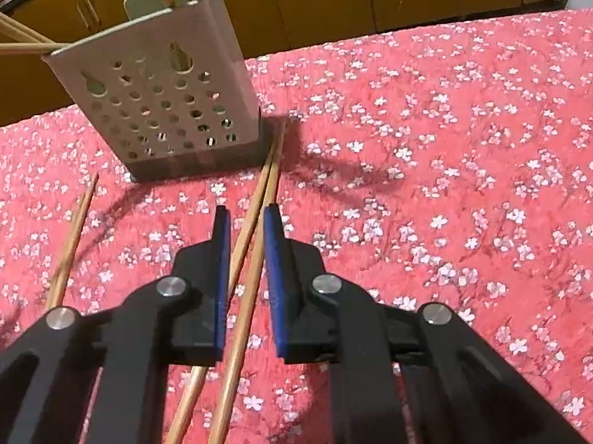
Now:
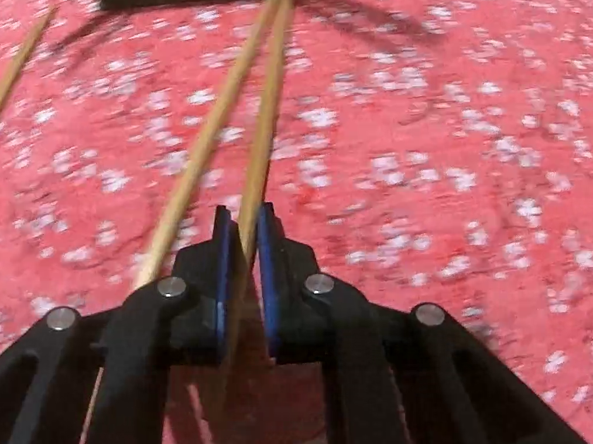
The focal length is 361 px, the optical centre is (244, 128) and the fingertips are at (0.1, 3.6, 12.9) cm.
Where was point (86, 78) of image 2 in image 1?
[133, 247]
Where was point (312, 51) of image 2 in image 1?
[295, 216]
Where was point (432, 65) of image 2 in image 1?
[392, 212]
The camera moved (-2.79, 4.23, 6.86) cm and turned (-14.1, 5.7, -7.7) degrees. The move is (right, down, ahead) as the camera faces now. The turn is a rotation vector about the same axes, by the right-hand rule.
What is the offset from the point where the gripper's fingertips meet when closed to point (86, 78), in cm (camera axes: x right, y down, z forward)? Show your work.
Same point in image 1: (133, 247)
Lens distortion: too large to triangulate
Depth ~ 19.3 cm
Right of the camera ~ -9.1 cm
Down from the camera ~ -2.9 cm
Offset = (right, down, depth) - fingertips = (-9.1, -2.9, 19.3) - (0.1, 3.6, 12.9) = (-9.2, -6.5, 6.4) cm
Between the fingers? no
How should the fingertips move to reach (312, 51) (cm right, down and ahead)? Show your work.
Same point in image 1: (295, 216)
Lens distortion: too large to triangulate
Depth ~ 18.2 cm
Right of the camera = (x - centre x) * depth / focal length = (312 - 244) * 18.2 / 361 = 3.4 cm
Down from the camera = (y - centre y) * depth / focal length = (51 - 128) * 18.2 / 361 = -3.9 cm
Offset = (right, down, depth) - fingertips = (3.4, -3.9, 18.2) - (0.1, 3.6, 12.9) = (3.3, -7.5, 5.3) cm
Between the fingers? no
